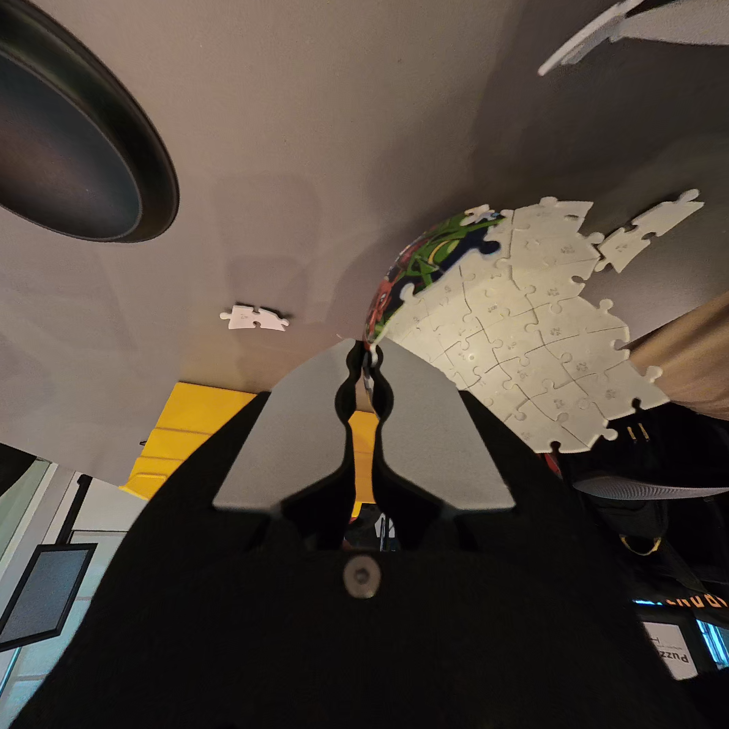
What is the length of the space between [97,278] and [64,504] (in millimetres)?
5471

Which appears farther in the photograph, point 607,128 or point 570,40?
point 607,128

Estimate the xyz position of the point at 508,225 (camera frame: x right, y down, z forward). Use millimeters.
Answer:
(65, -63, 139)

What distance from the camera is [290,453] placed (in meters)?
0.074

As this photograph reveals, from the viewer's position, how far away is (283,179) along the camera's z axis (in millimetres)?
132

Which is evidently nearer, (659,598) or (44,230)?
(44,230)

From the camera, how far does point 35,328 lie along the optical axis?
233 millimetres

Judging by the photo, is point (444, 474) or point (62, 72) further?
point (62, 72)

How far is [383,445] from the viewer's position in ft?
0.250

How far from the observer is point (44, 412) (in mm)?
399

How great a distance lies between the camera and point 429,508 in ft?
0.210

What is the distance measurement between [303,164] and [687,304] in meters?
0.244

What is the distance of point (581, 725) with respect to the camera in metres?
0.036

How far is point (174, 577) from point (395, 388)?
0.067 metres

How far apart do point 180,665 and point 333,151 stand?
5.91 inches

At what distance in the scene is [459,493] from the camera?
0.214 feet

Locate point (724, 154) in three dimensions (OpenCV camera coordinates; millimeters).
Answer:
(141, -82, 120)

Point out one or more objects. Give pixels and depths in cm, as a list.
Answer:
- half-built puzzle ball [513,335]: 18.6 cm
- grey desk [315,138]: 11.9 cm
